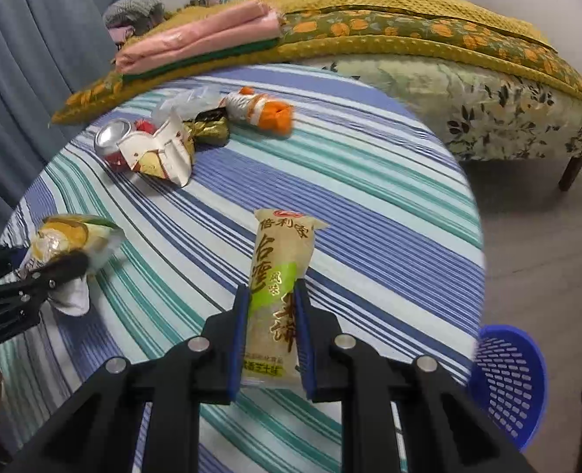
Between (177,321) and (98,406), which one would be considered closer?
(98,406)

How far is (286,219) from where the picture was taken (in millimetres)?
135

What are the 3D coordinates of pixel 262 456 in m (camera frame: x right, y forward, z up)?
(-0.013, 0.117, -0.128)

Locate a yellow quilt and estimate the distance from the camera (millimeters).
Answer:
(399, 27), 381 millimeters

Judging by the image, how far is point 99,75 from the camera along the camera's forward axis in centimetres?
117.2

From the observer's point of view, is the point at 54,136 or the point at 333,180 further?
the point at 54,136

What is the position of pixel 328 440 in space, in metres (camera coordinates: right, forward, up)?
(0.024, 0.120, -0.116)

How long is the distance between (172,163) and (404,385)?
25.6 centimetres

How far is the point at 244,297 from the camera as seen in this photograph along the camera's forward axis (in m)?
0.109

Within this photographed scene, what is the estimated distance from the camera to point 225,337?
8.4 centimetres

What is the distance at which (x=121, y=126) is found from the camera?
0.843 ft

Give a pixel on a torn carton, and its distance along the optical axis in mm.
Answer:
[163,154], 237 mm

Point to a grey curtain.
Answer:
(6, 71)

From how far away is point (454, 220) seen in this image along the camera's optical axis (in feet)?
0.625

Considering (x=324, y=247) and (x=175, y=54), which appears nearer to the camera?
(x=324, y=247)

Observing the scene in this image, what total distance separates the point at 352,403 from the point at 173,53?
21.88 inches

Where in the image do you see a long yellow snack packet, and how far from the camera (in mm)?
(277, 289), 116 mm

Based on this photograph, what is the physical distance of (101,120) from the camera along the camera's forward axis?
0.410 meters

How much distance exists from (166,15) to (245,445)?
274.3 cm

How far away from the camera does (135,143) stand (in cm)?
23.2

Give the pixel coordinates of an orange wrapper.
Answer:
[264, 110]

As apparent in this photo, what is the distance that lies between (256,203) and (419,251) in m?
0.136

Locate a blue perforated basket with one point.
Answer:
(508,381)
